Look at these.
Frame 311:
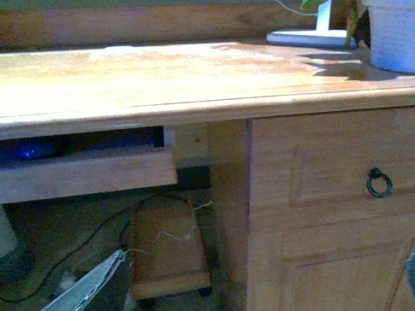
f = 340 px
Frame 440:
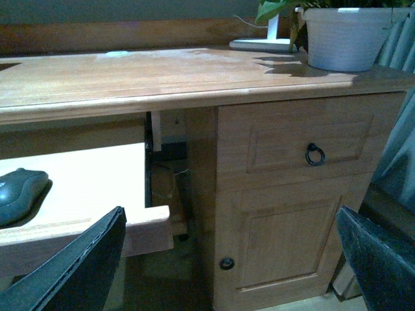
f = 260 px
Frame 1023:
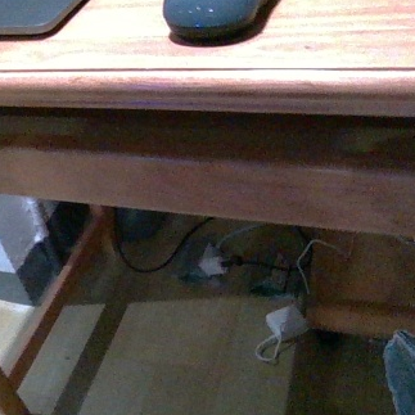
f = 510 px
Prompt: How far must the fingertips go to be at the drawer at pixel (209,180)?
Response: 22.4 cm.

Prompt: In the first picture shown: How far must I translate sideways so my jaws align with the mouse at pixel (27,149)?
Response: 25.0 cm to the left.

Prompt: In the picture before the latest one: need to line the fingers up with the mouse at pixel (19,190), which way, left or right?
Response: Left.

